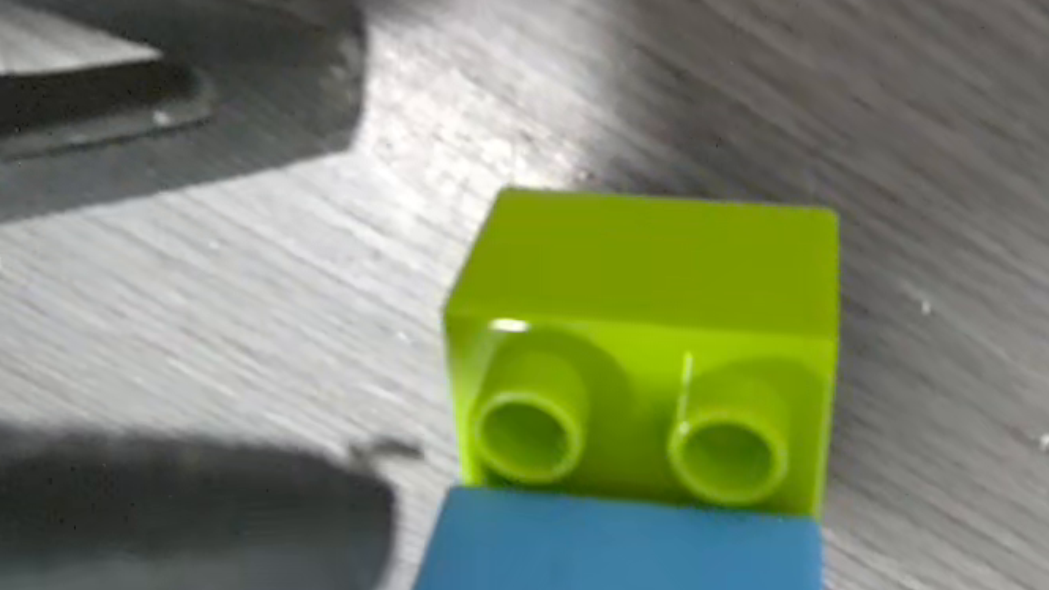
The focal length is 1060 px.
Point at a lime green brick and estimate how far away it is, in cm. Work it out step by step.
Position in the image: (644, 321)
Edges: (447, 334), (835, 364)
Apparent size = √((835 − 447)² + (364 − 334)²) = 389 px
True size ≈ 3.0 cm
Distance = focal length × true size ÷ apparent size = 1060 × 3.0 ÷ 389 = 8.2 cm
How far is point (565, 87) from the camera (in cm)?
11.4
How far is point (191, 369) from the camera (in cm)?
14.4
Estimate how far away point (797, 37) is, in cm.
10.7
